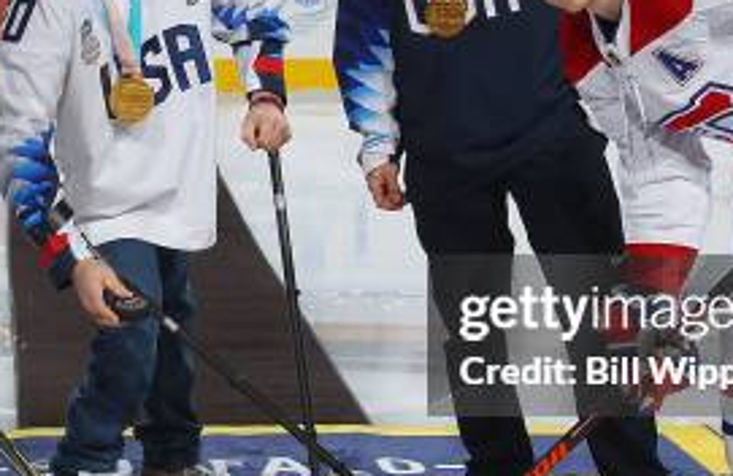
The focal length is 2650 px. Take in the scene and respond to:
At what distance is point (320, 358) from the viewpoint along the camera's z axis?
22.0ft

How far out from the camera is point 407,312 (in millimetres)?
7330

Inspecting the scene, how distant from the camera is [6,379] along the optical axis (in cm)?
651

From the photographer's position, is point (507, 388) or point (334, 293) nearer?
point (507, 388)

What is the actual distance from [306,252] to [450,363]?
2.76 meters

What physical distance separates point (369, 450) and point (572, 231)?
0.86 meters

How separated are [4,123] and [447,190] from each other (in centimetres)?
89

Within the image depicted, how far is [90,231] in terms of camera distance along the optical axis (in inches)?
205

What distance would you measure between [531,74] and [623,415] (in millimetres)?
695

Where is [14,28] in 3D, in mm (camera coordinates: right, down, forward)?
(-680, -405, 5095)

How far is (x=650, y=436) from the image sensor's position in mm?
5149

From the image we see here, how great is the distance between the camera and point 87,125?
5.18m

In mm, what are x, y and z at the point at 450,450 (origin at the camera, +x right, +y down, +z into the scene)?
(183, 464, 5820)

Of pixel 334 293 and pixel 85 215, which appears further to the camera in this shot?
pixel 334 293

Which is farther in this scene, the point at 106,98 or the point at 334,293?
the point at 334,293

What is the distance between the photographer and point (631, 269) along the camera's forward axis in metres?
4.71

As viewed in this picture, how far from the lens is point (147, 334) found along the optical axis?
5.16 meters

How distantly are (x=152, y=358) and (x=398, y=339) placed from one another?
187 centimetres

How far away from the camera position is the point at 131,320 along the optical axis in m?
5.00

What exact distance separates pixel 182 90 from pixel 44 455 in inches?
38.1

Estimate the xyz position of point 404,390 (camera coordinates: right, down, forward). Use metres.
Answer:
(0.09, 0.37, 6.39)
